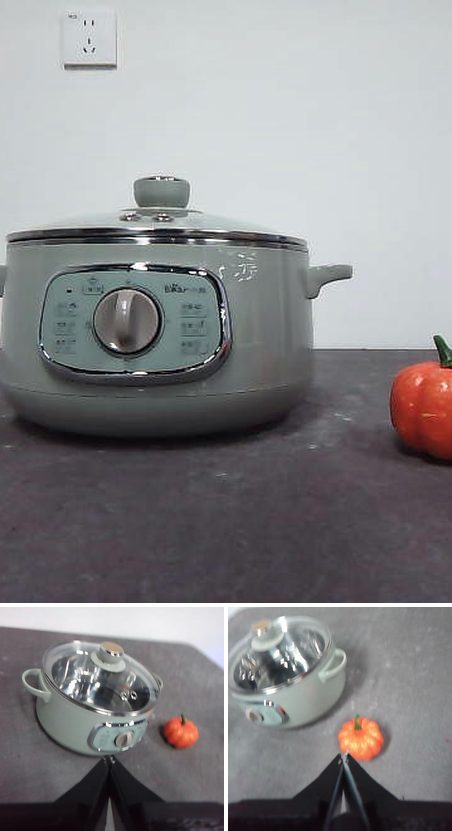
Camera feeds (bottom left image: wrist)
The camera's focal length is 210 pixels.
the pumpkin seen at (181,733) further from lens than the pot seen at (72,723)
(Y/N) Y
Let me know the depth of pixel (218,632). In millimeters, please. 1251 millimeters
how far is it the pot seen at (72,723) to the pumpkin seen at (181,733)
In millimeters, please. 275 millimeters
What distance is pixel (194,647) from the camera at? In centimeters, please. 116.3 centimeters
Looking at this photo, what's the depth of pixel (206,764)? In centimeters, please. 53.6 centimeters
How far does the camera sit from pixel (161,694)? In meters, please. 0.711 meters
